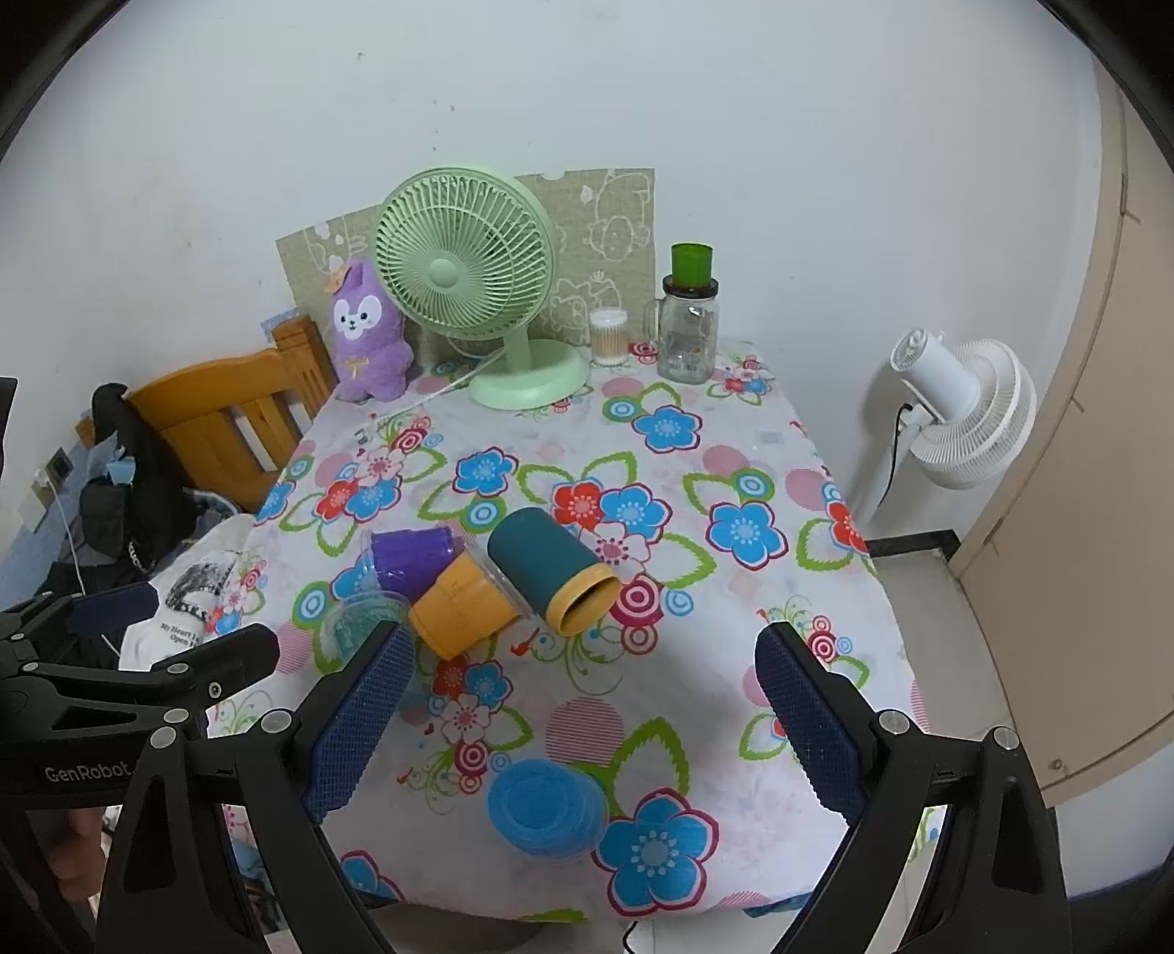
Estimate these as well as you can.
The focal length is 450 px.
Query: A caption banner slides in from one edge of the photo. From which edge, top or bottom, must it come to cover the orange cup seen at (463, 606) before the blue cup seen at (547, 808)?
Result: top
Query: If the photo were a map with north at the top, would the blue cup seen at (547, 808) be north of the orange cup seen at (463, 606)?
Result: no
